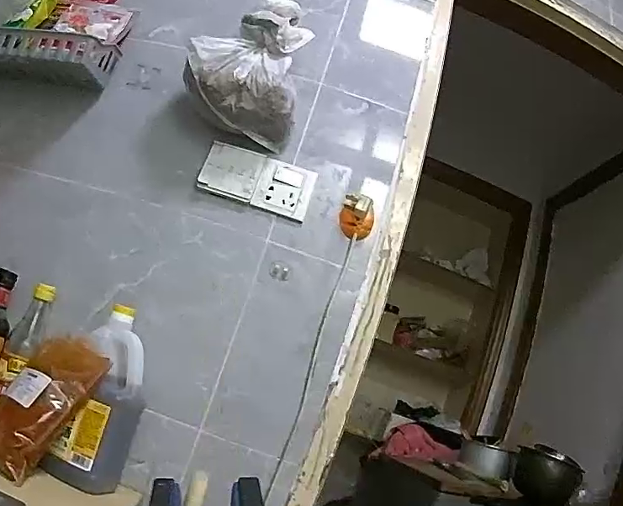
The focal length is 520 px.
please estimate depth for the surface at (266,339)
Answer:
745 mm
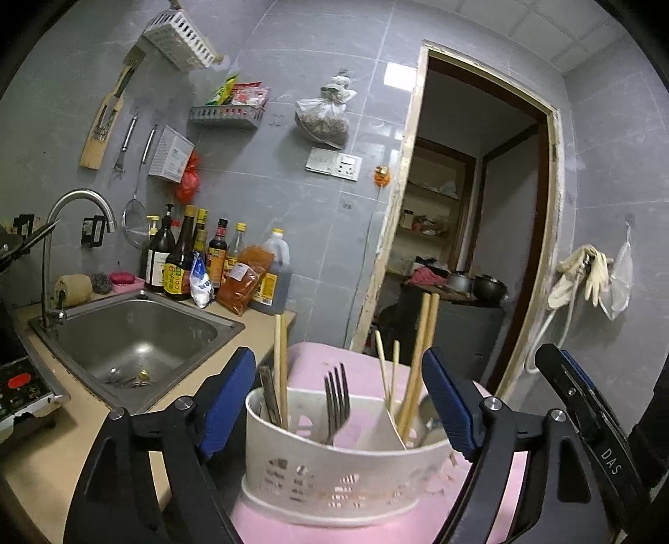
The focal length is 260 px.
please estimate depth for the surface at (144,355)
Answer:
536 mm
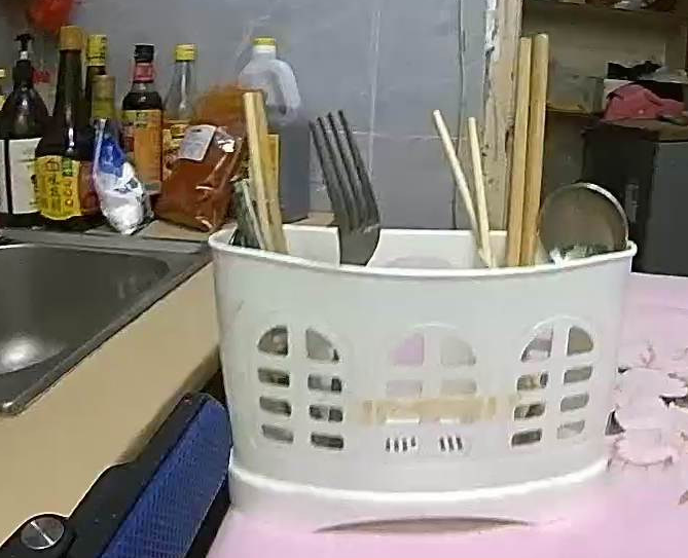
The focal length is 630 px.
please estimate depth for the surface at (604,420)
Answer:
276 mm
